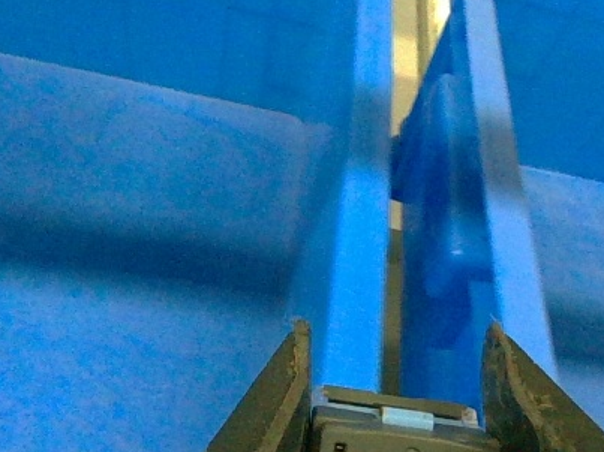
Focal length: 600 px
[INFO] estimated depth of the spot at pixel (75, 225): 358 mm
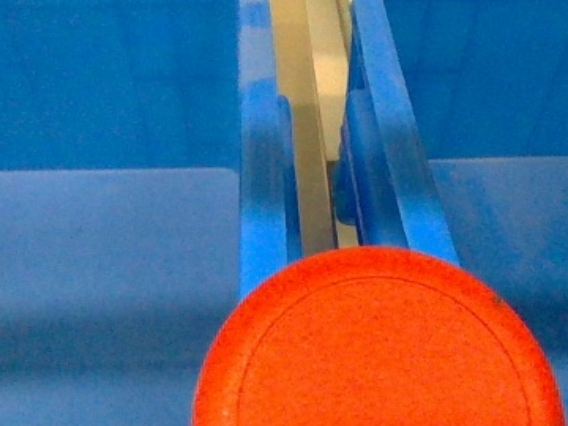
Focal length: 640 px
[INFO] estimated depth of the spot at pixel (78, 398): 337 mm
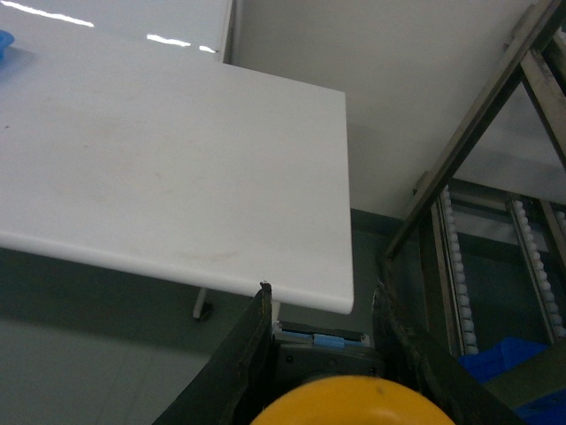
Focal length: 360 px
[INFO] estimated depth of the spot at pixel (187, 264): 375 mm
